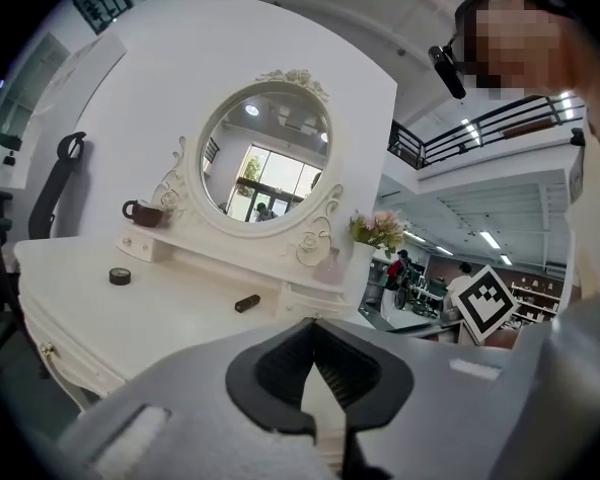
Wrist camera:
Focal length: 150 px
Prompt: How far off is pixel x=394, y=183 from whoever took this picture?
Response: Roughly 233.6 cm.

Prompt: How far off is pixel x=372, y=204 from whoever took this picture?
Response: Roughly 58.9 cm.

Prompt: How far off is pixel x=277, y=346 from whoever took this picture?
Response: Roughly 6.9 cm.

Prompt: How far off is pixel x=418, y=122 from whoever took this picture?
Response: Roughly 263.7 cm.

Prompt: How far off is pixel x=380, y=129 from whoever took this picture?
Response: Roughly 57.3 cm.

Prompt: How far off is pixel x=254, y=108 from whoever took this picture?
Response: Roughly 49.5 cm.

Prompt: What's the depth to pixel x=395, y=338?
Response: Roughly 6.5 cm.

